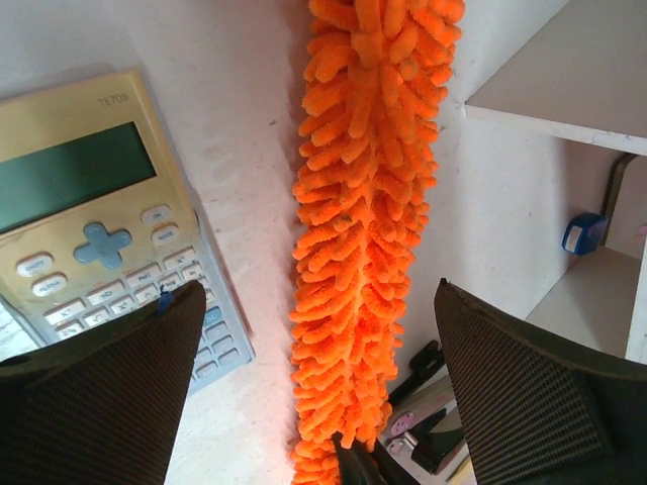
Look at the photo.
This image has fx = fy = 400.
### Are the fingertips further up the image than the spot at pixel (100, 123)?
No.

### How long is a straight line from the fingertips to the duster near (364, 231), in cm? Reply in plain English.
Measured at the fingertips, my distance to the duster near (364, 231) is 4.6 cm.

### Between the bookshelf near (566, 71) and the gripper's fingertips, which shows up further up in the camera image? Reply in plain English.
In the camera image, the bookshelf near (566, 71) appears further up.

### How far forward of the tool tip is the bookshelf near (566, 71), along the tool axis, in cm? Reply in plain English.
The approach-axis offset between the TCP and the bookshelf near (566, 71) is 15.1 cm.

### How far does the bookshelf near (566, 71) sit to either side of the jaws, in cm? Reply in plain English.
The side offset from the fingertips to the bookshelf near (566, 71) works out to 15.0 cm right.

